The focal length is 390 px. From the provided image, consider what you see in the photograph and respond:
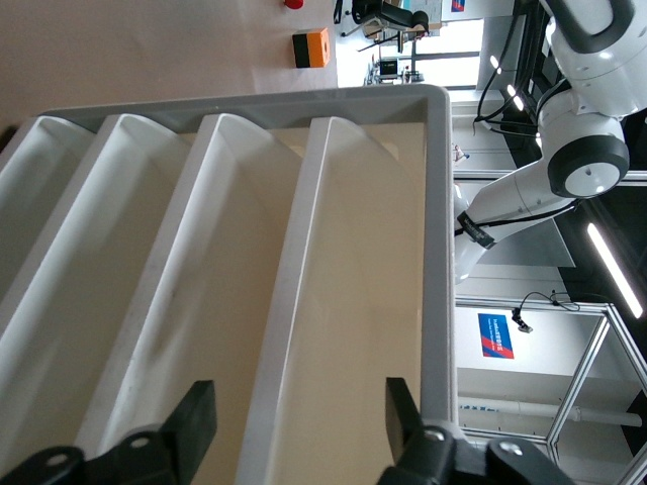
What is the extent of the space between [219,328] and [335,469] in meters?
0.092

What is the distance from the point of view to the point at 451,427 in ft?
0.383

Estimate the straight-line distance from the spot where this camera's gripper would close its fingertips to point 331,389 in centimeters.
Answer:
2.1

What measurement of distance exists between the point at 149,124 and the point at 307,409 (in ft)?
0.688

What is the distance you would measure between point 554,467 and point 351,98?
19.7cm

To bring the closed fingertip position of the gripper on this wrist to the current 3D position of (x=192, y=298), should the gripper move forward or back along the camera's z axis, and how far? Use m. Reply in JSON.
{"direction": "forward", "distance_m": 0.042}

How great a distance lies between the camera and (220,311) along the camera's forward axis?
0.710 ft

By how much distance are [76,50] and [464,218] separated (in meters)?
0.656

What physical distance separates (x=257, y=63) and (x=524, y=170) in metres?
0.499

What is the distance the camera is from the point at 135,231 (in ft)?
0.817

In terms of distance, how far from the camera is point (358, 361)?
197 millimetres

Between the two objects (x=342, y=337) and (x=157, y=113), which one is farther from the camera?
(x=157, y=113)

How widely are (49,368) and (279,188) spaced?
0.165 metres

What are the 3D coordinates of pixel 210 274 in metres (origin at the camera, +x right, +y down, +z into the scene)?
(-0.065, 0.015, 0.219)

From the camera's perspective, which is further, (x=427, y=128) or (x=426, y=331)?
(x=427, y=128)

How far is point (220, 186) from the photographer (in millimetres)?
239

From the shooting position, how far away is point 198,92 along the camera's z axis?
49.1 cm

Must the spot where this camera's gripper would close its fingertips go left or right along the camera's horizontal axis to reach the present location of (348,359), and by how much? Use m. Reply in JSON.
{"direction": "right", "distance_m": 0.021}

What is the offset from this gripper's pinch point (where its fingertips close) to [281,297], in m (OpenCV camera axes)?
(-0.010, -0.040, 0.011)

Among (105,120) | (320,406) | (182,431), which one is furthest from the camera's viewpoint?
(105,120)

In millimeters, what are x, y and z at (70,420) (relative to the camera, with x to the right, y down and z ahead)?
(-132, 89, 199)

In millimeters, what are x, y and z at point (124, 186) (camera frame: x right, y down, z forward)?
(-129, -39, 249)

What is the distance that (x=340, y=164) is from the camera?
23.1 centimetres

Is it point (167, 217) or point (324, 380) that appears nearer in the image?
point (324, 380)

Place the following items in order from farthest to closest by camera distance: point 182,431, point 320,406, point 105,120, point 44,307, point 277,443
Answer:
1. point 105,120
2. point 44,307
3. point 320,406
4. point 277,443
5. point 182,431

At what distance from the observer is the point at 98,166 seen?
233mm

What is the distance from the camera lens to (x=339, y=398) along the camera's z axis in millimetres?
183
